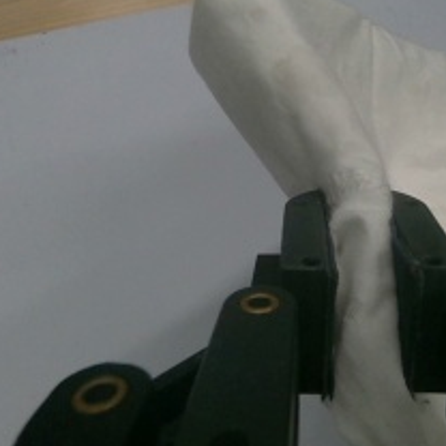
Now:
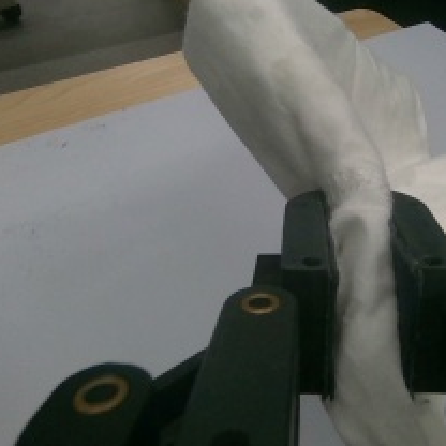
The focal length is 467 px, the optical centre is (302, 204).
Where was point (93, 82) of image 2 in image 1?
[17, 2]
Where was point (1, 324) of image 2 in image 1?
out of view
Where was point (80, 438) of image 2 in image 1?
on the gripper
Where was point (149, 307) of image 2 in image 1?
[37, 290]
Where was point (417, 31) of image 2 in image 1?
out of view
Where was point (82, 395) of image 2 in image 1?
on the gripper
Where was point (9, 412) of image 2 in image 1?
out of view
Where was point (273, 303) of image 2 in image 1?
on the gripper
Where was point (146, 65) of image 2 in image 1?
out of view
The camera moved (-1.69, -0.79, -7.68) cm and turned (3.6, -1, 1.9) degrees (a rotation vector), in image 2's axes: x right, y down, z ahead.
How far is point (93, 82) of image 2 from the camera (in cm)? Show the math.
In image 1: (17, 2)
Lens distortion: small
With the camera's turn undone = (17, 2) rotated by (-3.6, 1, -1.9) degrees = (29, 47)
Parallax in x = 29 - 93 = -64 px
Pixels from centre = 29 - 302 = -273 px
Depth = (focal length * move right - pixels from centre * move ahead) / parallax = (467 * (-1.69) - (-273) * (-7.68)) / (-64) = (-789.23 - 2096.64) / (-64) = -2885.87 / (-64) = 45.1 cm
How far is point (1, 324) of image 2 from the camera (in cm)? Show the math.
In image 1: out of view, so can't triangulate
Depth: about 25.0 cm
